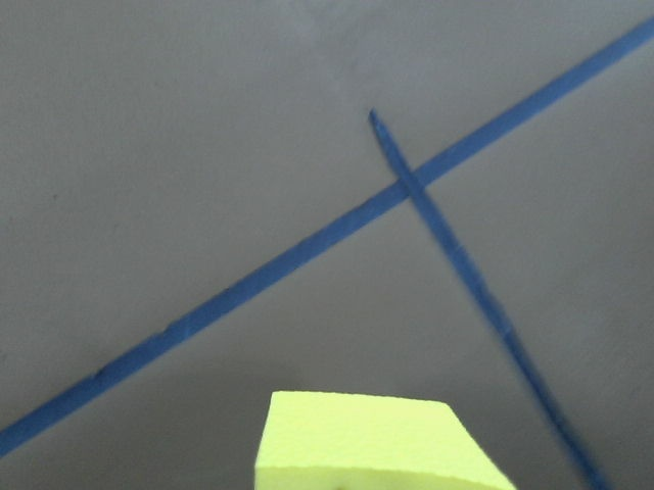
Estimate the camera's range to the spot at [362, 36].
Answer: 0.238 m.
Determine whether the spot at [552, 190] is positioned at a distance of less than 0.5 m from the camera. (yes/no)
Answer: Yes.
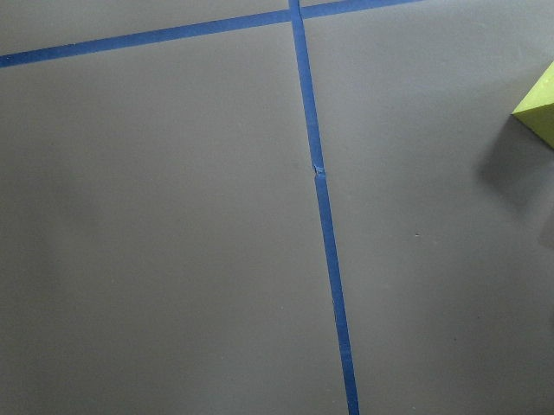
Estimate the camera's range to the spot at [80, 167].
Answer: 0.347 m.
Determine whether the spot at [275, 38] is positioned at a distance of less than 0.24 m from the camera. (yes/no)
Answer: No.
